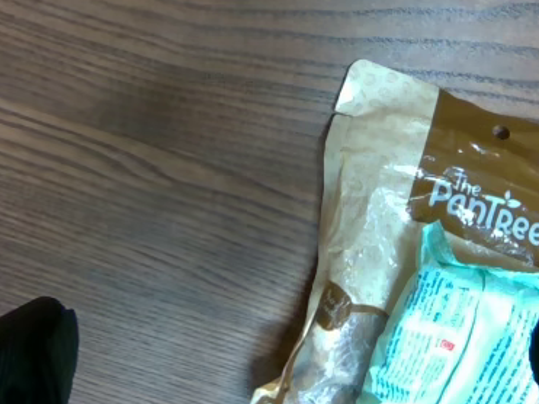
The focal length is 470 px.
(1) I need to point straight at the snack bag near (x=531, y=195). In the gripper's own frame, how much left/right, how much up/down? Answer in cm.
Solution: You'd move 10.6 cm right and 3.4 cm down.
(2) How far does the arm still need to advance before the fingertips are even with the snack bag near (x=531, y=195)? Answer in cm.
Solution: The snack bag near (x=531, y=195): 11.1 cm.
